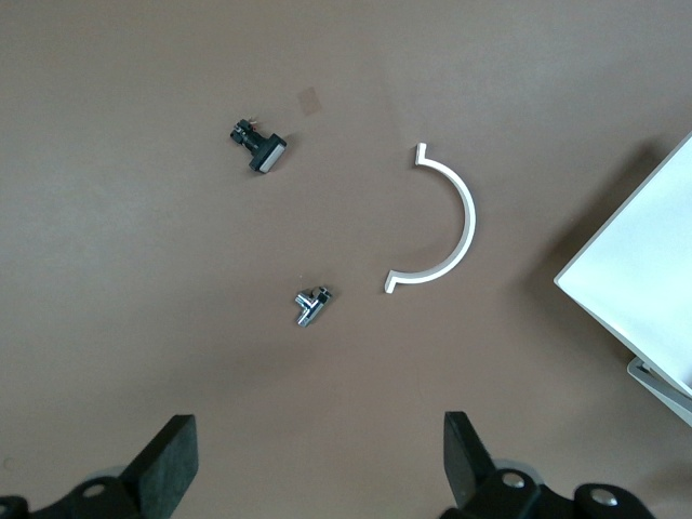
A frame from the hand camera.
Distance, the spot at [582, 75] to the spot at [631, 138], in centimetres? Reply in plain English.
Somewhere around 10.5 centimeters.
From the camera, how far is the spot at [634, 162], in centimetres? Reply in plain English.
Its depth is about 53.5 centimeters.
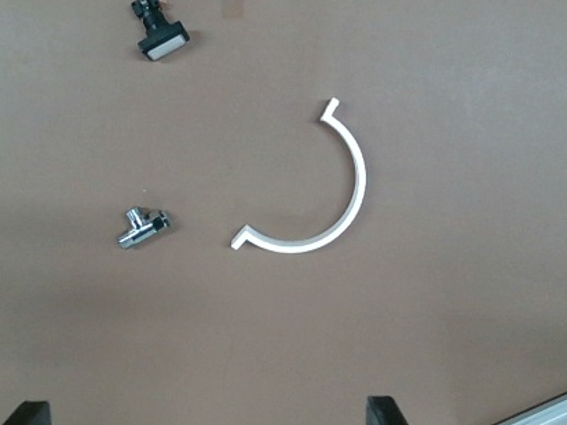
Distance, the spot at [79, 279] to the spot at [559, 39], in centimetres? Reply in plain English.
Somewhere around 59.1 centimeters.
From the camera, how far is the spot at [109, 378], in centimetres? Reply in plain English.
Its depth is about 62.0 centimeters.
